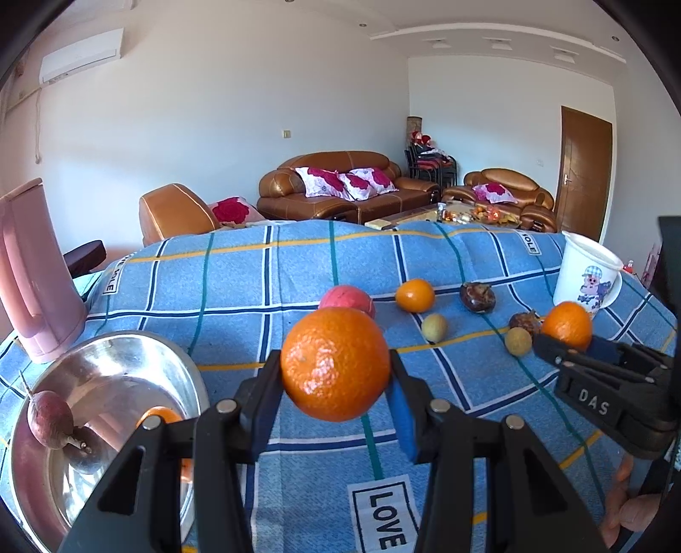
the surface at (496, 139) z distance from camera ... 2.82 meters
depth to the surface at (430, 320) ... 0.23 meters
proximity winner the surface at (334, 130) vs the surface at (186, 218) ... the surface at (186, 218)
